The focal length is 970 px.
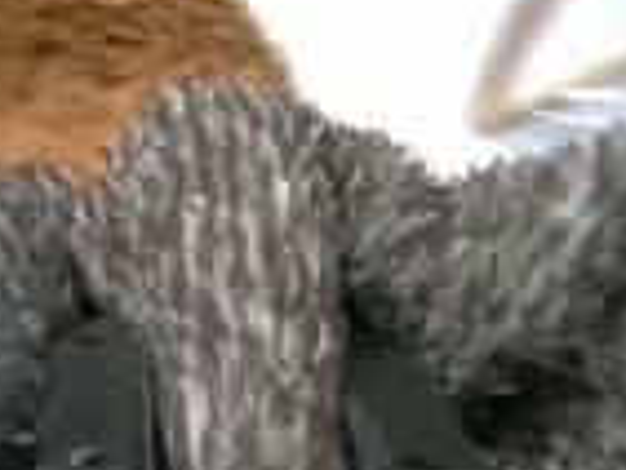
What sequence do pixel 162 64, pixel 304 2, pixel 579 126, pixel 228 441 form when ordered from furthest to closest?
pixel 304 2, pixel 579 126, pixel 162 64, pixel 228 441

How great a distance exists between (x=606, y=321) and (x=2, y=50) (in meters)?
0.119

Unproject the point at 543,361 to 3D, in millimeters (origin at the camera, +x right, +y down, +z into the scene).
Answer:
(25, 14, 113)

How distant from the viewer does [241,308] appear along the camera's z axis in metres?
0.094

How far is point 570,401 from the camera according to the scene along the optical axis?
0.117 m

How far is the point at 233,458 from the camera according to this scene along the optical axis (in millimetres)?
82

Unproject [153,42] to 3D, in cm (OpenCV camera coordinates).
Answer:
(-3.1, -3.7, 18.6)

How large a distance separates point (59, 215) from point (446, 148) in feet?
0.690

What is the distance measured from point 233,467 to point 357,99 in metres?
0.268

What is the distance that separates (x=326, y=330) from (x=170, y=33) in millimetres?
109

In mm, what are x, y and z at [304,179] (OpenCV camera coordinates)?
(-2, -6, 118)

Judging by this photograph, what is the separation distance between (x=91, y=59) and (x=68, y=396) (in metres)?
0.112

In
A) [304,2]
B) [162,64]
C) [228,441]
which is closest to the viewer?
[228,441]

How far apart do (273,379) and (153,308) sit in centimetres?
1.7

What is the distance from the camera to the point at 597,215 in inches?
4.56

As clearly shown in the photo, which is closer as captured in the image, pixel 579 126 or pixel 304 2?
pixel 579 126

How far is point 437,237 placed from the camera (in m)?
0.122

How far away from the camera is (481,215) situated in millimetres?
125

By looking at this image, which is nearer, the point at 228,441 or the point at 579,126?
the point at 228,441

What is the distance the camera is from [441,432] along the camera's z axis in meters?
0.082

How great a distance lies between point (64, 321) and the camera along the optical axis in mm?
104

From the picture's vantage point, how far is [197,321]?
9.4 centimetres
